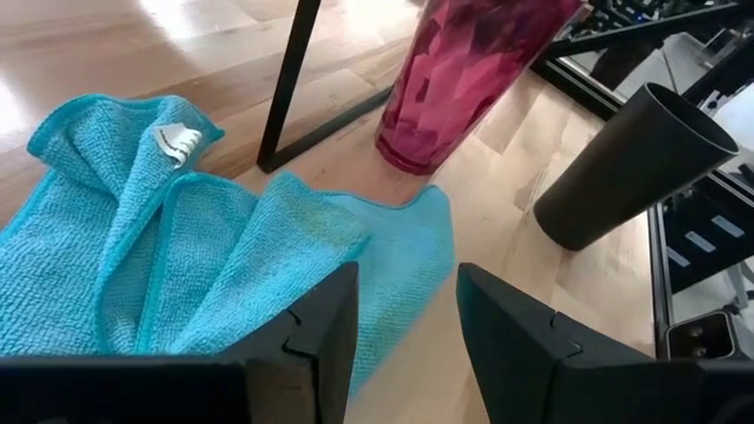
Is there more horizontal room between the mid-sized black cup and the left edge of the photo than between it and the right edge?
yes

Which direction in the camera image, right or left, would you advise sending the gripper so it ends up farther from the mid-sized black cup?
left

